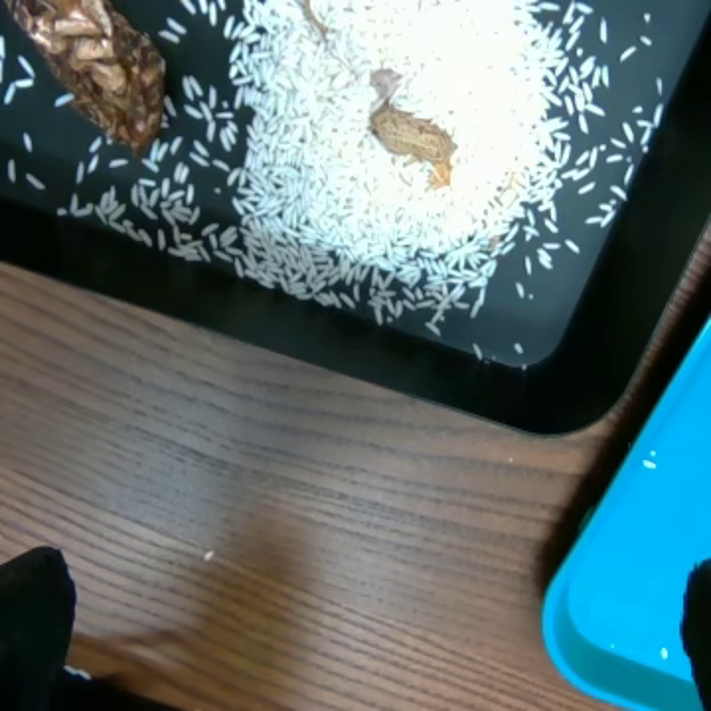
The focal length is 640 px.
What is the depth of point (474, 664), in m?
0.29
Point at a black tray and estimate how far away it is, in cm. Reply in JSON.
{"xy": [548, 392], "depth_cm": 23.1}
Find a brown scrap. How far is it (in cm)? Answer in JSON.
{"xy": [411, 137], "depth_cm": 20.6}
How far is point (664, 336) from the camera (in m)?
0.24
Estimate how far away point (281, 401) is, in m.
0.25
